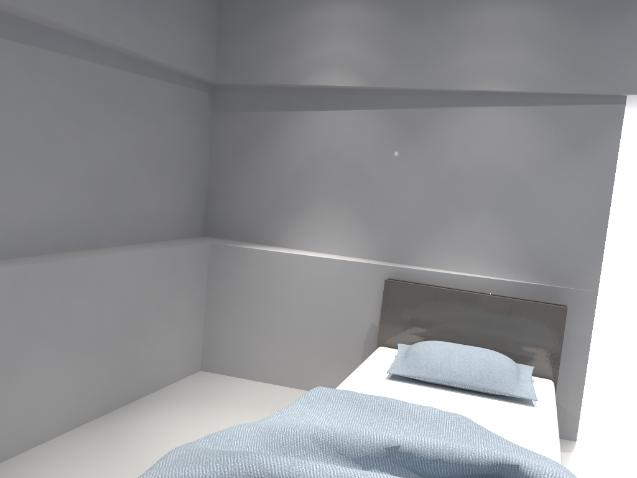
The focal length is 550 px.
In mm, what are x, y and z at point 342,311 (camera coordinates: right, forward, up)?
(154, 3548, -466)

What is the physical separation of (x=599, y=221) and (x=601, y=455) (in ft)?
4.31

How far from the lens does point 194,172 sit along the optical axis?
153 inches

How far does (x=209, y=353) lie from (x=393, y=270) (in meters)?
1.41

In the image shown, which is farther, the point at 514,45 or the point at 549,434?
the point at 514,45

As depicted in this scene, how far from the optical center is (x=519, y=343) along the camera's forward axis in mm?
3104

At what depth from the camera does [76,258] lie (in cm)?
275

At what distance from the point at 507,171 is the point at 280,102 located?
1.57 metres

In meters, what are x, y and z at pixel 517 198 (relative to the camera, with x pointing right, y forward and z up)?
(1.18, 3.27, 0.24)

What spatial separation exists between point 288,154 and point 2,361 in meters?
2.12

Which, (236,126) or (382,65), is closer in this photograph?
(382,65)

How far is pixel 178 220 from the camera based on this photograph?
3.77 metres

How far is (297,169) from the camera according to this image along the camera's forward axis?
378 centimetres

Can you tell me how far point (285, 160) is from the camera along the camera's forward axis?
3805 mm

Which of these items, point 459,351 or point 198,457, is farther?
point 459,351

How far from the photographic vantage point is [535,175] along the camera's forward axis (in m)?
3.23

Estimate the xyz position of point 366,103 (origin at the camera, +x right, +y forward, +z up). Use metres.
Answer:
(0.31, 3.57, 0.87)

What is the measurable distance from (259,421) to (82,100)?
1879 millimetres

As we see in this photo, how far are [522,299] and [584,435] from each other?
0.98m

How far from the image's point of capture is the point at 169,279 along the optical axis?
11.2 ft

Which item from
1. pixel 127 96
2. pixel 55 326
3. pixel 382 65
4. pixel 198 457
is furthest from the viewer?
pixel 382 65

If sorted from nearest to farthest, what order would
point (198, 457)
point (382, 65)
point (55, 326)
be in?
point (198, 457) → point (55, 326) → point (382, 65)

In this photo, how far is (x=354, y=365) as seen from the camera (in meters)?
3.56
